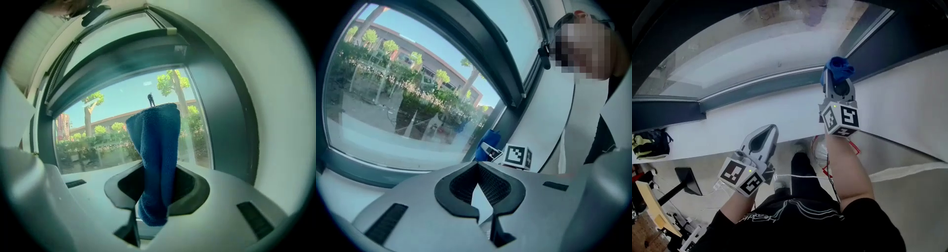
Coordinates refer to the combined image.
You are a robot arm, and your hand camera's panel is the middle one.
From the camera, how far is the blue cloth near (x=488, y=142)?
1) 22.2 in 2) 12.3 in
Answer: 2
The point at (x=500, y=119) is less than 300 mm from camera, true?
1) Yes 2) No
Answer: 2
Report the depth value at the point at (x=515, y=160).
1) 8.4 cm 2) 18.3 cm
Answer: 2
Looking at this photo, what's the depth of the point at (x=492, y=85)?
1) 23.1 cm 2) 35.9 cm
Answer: 2
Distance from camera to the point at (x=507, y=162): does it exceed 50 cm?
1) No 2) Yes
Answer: 1
